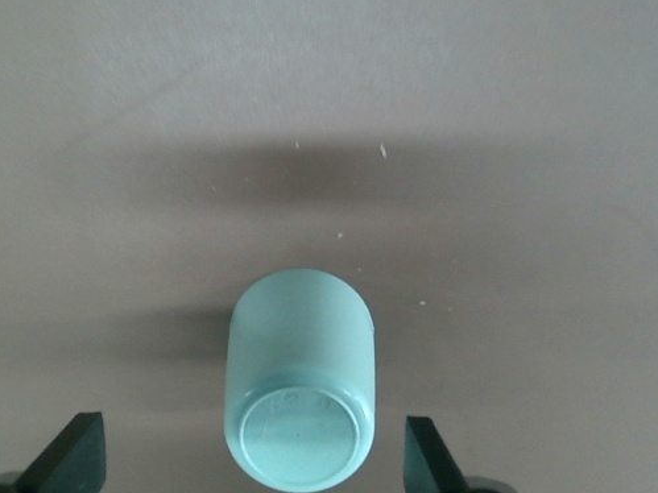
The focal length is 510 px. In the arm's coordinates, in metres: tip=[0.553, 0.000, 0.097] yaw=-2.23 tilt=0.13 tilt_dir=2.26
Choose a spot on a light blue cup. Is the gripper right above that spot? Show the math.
Light blue cup: pixel (299, 368)
Where the gripper would land: (263, 400)
Error right in the picture ≈ 0.012 m
Error up in the picture ≈ 0.007 m
Picture right, in the arm's axes = (cos(yaw), sin(yaw)) = (cos(-2.23), sin(-2.23)) = (-0.612, -0.790)
Picture up, in the arm's axes = (-sin(yaw), cos(yaw)) = (0.790, -0.612)
Move = error right × picture right + error up × picture up = 0.012 × (-0.612, -0.790) + 0.007 × (0.790, -0.612) = (-0.002, -0.014) m
New position = tip + move = (0.553, 0.000) + (-0.002, -0.014) = (0.551, -0.014) m
Length of the move = √((-0.002)² + (-0.014)²) = 0.014 m
Lined up (within 0.02 m)? 0.014 < 0.02, so yes
